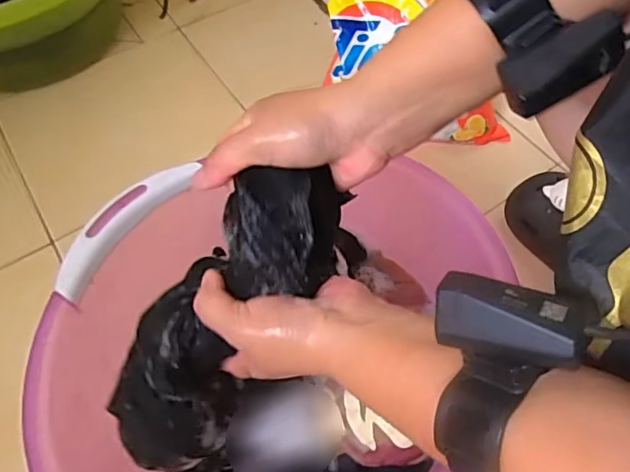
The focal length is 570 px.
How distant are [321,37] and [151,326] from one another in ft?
2.35

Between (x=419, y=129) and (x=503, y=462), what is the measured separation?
0.19 m

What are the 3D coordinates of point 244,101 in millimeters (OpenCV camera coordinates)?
(-107, -223, 942)

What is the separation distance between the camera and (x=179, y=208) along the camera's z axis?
1.966 ft

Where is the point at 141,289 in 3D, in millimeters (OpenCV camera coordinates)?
(-157, 46, 585)

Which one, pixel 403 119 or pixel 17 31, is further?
pixel 17 31

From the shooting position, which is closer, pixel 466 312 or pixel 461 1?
pixel 466 312

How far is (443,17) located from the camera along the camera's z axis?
308mm

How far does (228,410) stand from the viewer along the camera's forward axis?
1.450 ft

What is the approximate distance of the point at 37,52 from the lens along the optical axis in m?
0.97

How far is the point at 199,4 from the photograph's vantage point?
106.1cm

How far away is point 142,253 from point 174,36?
578 millimetres

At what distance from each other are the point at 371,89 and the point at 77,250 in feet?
1.13

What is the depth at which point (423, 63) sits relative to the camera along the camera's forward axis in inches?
12.27

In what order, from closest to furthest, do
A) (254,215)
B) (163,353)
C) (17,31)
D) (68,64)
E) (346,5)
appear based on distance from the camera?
(254,215) < (163,353) < (346,5) < (17,31) < (68,64)

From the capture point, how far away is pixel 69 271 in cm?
54.4

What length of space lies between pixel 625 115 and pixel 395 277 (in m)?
0.43

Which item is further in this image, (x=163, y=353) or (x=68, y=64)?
(x=68, y=64)

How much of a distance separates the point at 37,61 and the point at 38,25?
121 mm

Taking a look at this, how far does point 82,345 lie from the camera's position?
0.55 metres

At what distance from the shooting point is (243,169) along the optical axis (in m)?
0.35

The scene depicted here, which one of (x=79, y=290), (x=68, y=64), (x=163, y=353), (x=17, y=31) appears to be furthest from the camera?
(x=68, y=64)

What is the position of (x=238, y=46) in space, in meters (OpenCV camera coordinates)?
(-0.122, -0.325, 0.972)
